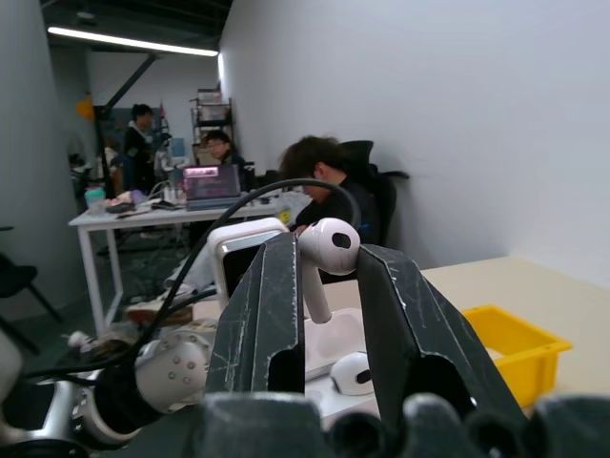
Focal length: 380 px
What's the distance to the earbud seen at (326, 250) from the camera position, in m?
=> about 0.10 m
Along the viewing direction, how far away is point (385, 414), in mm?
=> about 72 mm
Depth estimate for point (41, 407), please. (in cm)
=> about 29 cm
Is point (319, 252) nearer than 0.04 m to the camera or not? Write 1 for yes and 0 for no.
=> 0
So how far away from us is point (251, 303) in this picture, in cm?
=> about 7 cm
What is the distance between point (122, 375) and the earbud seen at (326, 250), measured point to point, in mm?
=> about 259 mm
